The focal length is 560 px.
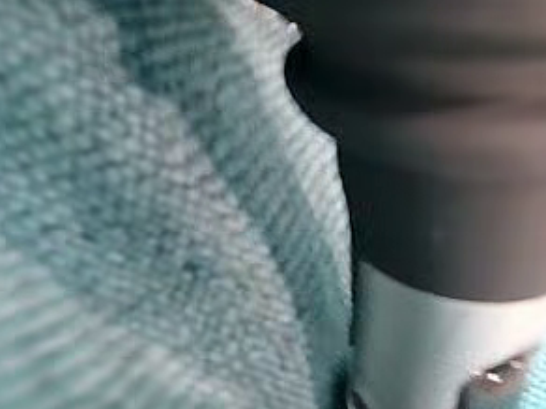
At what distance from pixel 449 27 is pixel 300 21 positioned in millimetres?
15

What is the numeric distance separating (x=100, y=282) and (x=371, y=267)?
0.125ft

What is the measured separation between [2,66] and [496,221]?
0.222ft

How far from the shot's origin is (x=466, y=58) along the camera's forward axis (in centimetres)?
5.9

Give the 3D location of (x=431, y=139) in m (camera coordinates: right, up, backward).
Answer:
(0.017, 0.007, -0.063)

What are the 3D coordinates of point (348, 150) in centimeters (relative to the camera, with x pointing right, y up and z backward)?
(0.9, 0.7, -7.1)

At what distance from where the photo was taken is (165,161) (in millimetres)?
91

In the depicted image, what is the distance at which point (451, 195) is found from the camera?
0.07m

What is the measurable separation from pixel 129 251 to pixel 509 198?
0.169ft

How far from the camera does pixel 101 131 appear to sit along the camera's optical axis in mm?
85

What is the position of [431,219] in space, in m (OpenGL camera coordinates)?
(0.018, -0.002, -0.069)

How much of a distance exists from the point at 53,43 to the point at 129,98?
0.01 meters

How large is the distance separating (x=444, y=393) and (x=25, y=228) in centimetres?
6.2

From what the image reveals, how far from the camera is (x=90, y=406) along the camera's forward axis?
0.07m

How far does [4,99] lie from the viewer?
76 mm

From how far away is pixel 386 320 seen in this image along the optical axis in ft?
0.26

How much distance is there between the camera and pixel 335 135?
0.230 ft

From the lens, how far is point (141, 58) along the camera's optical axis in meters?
0.09
